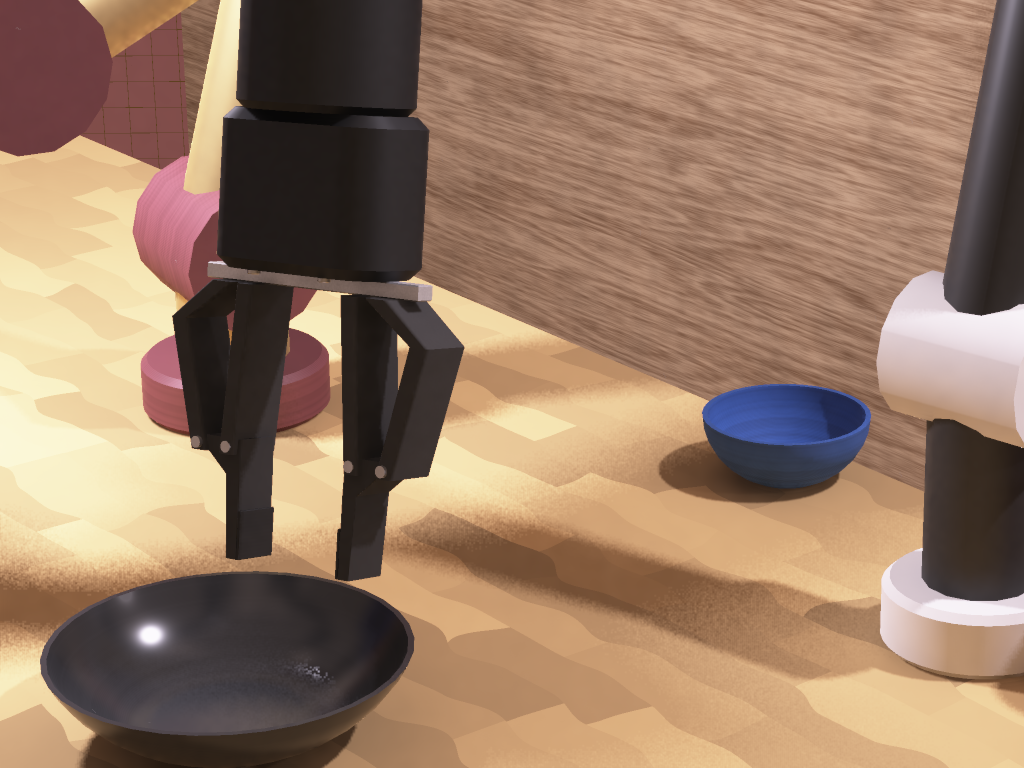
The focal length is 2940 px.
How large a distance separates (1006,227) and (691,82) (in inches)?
37.23

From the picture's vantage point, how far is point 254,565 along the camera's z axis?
159.7 cm

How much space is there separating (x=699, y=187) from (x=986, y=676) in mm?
956

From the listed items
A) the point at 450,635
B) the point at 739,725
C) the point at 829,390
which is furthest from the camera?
the point at 829,390

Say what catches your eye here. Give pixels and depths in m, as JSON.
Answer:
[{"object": "bowl", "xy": [786, 419], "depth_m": 1.733}]

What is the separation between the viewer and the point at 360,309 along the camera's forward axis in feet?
3.519

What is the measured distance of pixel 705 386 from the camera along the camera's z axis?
240.5 cm

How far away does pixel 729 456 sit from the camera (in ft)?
5.469

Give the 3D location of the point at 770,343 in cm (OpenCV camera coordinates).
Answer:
(20.5, -3.2, 232.5)

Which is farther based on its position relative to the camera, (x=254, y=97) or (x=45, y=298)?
(x=45, y=298)

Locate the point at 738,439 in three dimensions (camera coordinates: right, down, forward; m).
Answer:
(0.127, 0.031, 1.654)

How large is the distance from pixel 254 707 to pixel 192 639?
0.063 meters

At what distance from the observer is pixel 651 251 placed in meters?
2.421

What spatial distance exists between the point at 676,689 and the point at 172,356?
1.605 ft

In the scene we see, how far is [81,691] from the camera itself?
1.412 m

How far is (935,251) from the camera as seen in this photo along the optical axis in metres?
2.149

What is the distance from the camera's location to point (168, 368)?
5.859 feet
